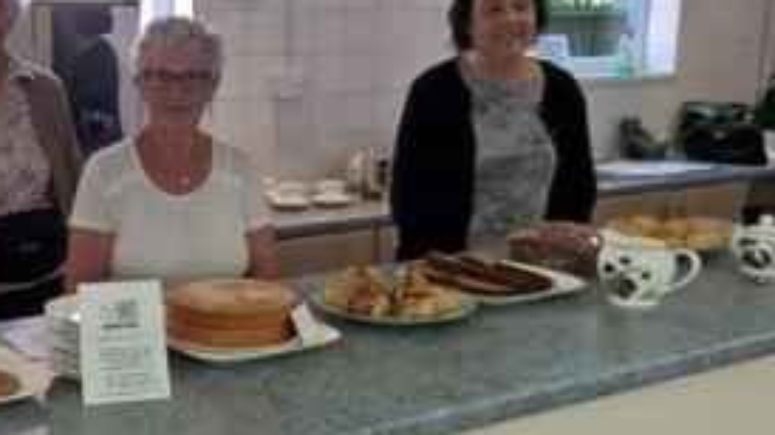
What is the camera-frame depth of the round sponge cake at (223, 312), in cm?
140.5
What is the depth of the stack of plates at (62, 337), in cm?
132.4
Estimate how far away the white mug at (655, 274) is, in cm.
165.5
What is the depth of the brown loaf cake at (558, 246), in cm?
187.1
